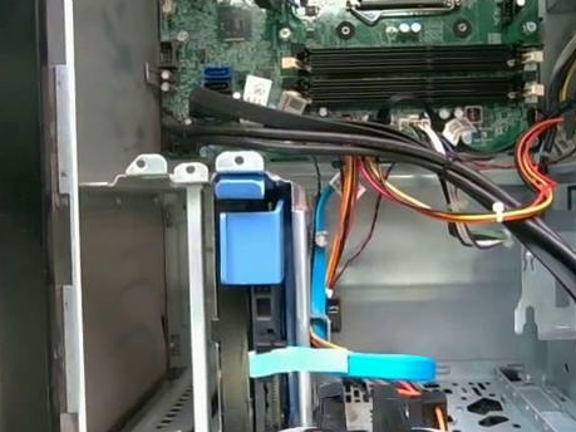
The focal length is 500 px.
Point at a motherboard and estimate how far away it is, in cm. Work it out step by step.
Position in the image: (325, 8)
Edges: (160, 25), (540, 25)
Span in the image = 540 − 160 = 380 px
Physical span ≈ 24.5 cm
Distance from the camera = focal length × physical span ÷ span in the image = 500 × 24.5 ÷ 380 = 32.2 cm
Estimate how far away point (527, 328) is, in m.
0.28
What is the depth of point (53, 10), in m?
0.17
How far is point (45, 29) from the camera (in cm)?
16.7
